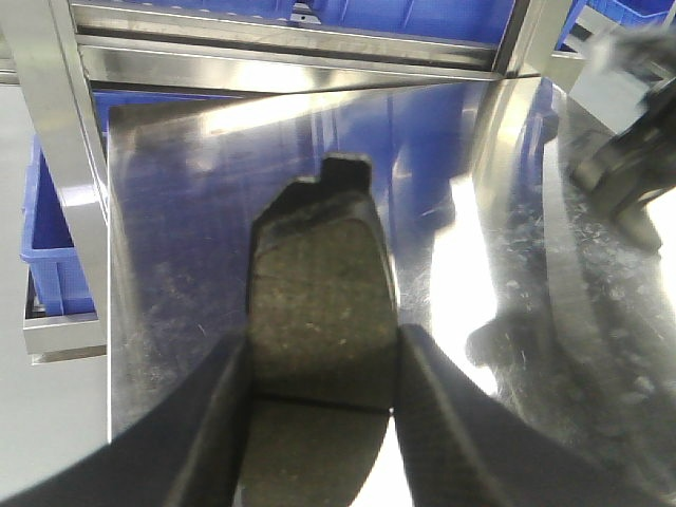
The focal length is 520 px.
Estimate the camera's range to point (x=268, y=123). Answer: Depth: 0.615 m.
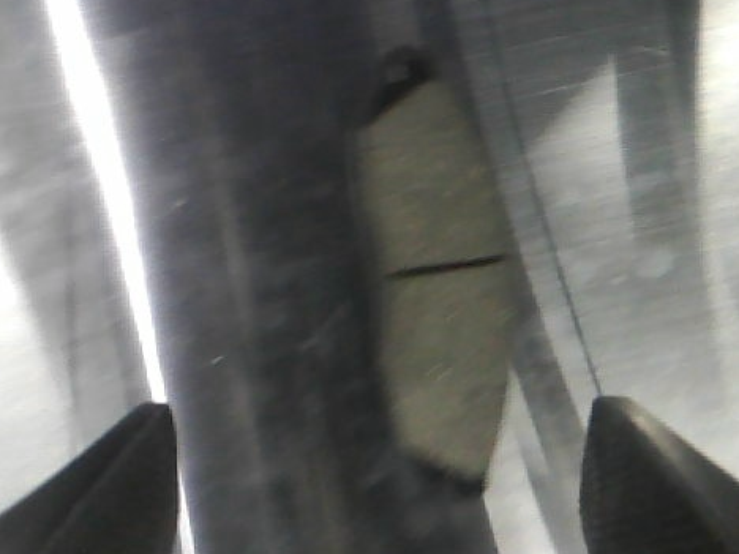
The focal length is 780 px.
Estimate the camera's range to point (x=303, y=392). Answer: Depth: 0.214 m.
